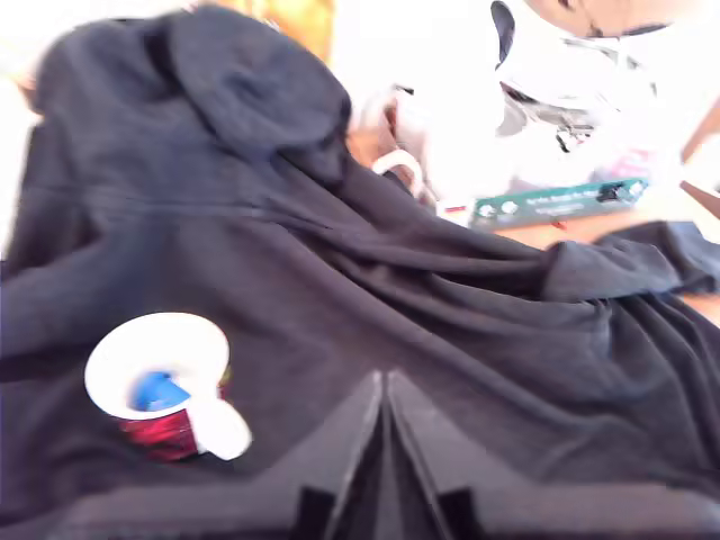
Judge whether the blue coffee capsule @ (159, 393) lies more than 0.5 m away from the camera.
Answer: no
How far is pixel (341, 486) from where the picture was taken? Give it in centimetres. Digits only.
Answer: 8.0
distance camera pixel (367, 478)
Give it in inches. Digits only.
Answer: 4.1
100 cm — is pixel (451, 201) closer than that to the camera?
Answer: yes
